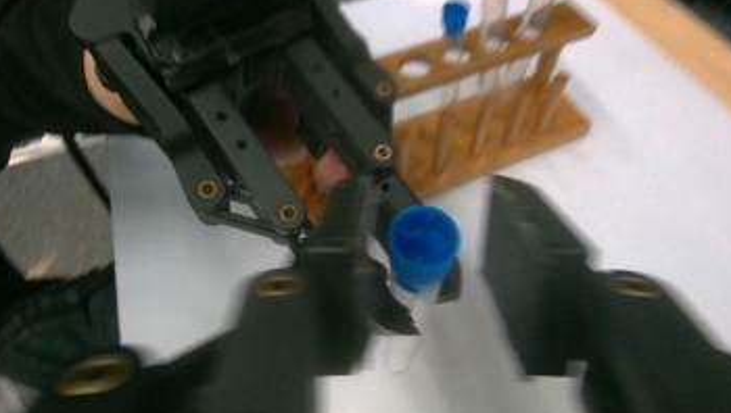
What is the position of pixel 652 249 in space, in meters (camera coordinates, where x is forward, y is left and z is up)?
(0.304, -0.198, -0.029)

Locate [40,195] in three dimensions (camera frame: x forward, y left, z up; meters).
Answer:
(1.129, 0.789, 0.029)

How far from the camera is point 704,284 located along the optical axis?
28.9 centimetres

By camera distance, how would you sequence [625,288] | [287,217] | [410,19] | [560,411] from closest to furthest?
[625,288], [287,217], [560,411], [410,19]

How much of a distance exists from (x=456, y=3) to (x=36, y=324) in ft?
1.196

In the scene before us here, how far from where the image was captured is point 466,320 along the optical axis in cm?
28.5

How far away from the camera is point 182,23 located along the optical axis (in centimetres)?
12.9

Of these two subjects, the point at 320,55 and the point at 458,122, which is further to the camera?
the point at 458,122

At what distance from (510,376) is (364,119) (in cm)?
19.7

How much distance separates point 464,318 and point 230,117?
0.209 meters

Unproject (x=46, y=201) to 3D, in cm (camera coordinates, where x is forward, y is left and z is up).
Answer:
(111.8, 76.6, 1.4)

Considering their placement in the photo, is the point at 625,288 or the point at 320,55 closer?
the point at 625,288

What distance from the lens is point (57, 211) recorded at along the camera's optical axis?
109.9 centimetres

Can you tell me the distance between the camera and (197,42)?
12.9 centimetres

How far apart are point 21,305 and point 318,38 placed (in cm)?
34.9

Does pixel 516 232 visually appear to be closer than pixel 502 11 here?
Yes

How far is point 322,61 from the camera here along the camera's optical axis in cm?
14.2

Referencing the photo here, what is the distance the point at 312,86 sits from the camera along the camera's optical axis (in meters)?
0.141

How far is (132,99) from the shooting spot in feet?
0.407

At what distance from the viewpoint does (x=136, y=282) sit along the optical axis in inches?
12.28

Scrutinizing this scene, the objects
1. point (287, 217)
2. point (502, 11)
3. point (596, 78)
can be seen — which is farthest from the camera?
point (596, 78)

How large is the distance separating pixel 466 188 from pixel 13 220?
1172 millimetres

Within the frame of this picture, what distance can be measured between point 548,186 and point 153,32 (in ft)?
0.952
